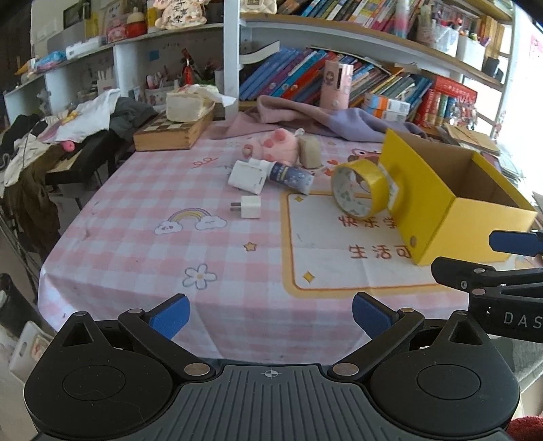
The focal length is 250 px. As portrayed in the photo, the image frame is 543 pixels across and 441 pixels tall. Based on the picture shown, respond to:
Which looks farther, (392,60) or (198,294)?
(392,60)

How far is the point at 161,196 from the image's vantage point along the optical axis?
0.402 meters

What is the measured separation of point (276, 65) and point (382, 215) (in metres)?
0.577

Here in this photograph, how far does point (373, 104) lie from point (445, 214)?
0.554 meters

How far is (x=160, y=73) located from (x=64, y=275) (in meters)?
0.850

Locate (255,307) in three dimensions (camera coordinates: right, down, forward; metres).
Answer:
(-0.019, 0.079, 0.264)

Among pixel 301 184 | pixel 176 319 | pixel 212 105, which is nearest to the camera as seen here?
pixel 176 319

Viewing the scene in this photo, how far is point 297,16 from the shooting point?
1.654 ft

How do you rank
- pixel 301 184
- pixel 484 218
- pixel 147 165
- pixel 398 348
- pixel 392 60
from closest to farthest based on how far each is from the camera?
pixel 398 348, pixel 484 218, pixel 301 184, pixel 147 165, pixel 392 60

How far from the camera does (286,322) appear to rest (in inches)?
10.76

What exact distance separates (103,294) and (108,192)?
0.749 feet

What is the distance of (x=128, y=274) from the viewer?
0.280 m

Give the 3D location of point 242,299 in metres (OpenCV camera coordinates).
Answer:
(-0.033, 0.071, 0.270)

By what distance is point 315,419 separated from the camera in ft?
0.142

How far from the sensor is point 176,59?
771 mm

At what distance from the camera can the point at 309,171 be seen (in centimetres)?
45.3

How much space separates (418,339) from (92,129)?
793mm

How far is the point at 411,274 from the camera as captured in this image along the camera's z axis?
30.2cm

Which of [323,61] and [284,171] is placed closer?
[284,171]

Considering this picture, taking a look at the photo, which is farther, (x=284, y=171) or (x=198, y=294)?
(x=284, y=171)

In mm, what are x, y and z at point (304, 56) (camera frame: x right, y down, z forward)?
(95, -540, 627)

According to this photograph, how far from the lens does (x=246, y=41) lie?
737mm

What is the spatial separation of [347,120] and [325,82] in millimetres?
150
